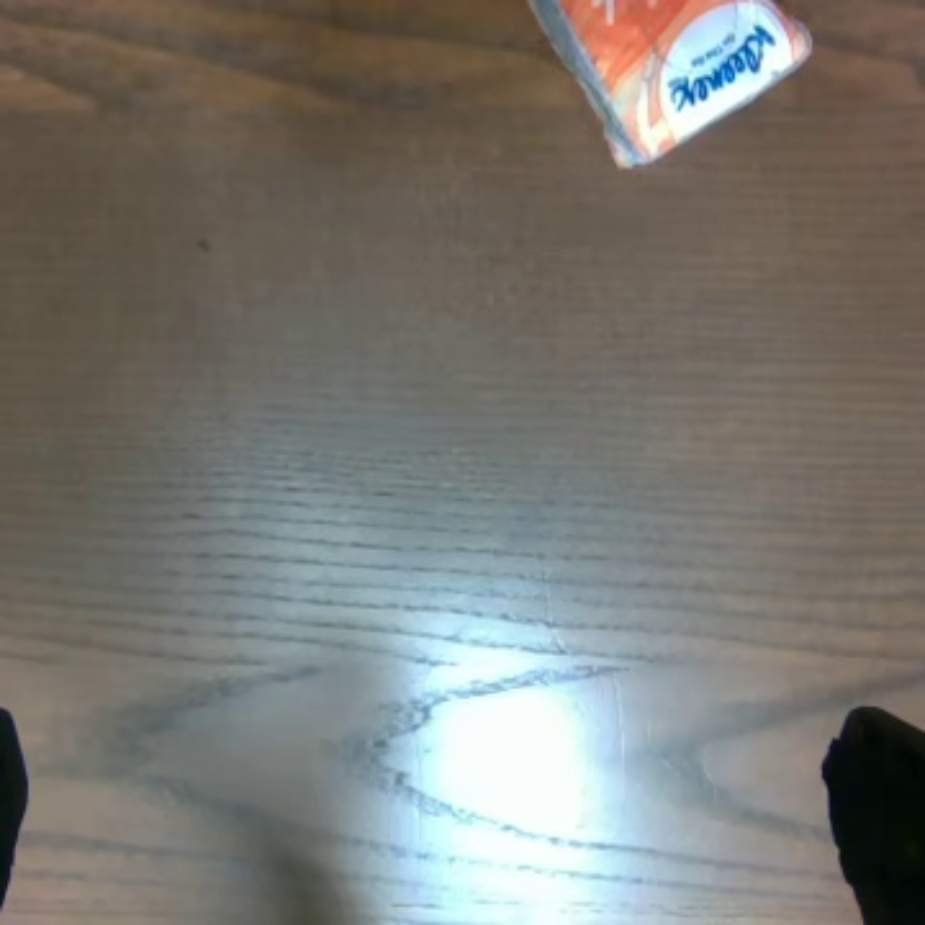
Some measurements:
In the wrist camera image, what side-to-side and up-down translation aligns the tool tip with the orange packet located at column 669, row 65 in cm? Right by 6.4 cm and up by 7.0 cm
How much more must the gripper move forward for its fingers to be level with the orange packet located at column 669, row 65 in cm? 16.1 cm
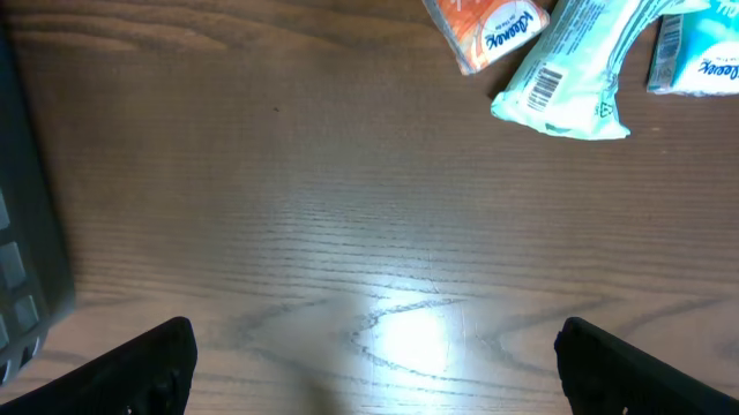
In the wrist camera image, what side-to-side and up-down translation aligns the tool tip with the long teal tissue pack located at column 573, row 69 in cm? Right by 11.4 cm and up by 5.0 cm
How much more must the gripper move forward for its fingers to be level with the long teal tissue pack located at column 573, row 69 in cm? 15.2 cm
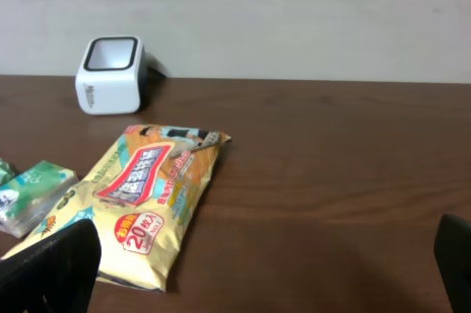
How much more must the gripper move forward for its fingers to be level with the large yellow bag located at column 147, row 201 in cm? 16.0 cm
